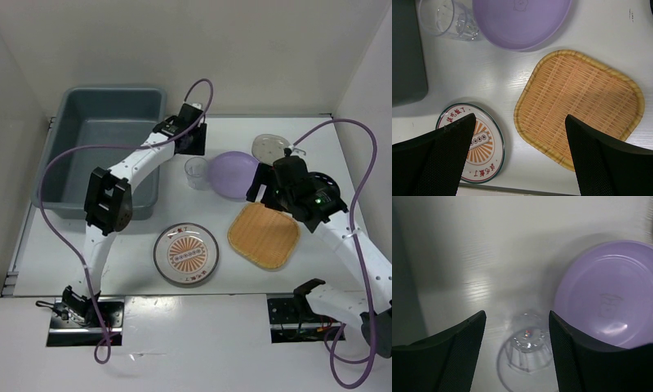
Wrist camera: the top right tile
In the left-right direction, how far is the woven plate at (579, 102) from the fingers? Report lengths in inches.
Right by 4.1 inches.
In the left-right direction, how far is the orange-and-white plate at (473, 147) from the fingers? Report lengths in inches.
Left by 4.9 inches.
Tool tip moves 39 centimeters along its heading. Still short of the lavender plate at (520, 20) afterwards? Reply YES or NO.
NO.
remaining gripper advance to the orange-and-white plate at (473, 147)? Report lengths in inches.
Approximately 3.0 inches.
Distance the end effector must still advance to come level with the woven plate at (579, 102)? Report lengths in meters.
Approximately 0.103 meters.
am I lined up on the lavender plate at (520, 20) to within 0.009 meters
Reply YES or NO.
NO.
